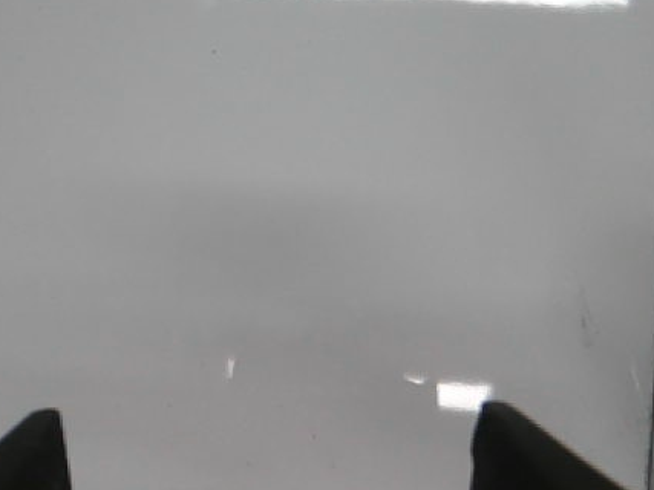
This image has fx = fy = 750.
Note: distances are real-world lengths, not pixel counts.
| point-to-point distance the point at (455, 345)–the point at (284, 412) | 6.9 cm |
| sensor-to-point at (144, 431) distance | 28.2 cm |
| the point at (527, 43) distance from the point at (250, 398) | 17.0 cm |
